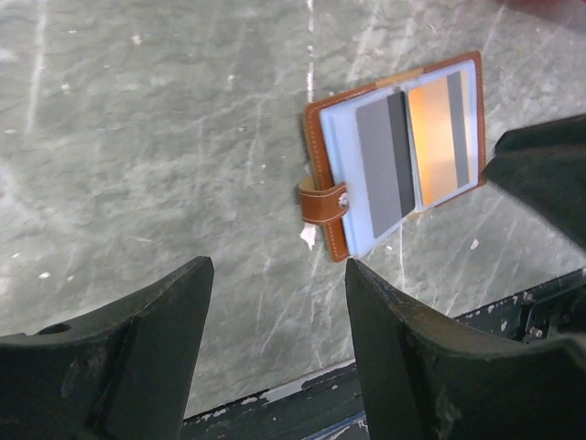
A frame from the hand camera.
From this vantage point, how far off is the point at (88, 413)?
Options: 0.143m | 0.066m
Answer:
0.066m
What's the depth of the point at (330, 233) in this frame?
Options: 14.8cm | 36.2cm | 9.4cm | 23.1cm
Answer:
23.1cm
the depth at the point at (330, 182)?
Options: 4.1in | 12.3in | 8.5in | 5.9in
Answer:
8.5in
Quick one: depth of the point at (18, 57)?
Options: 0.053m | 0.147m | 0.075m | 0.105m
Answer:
0.147m
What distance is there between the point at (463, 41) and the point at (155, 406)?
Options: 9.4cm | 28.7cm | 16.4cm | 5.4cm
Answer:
28.7cm
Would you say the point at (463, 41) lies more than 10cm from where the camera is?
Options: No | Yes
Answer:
Yes
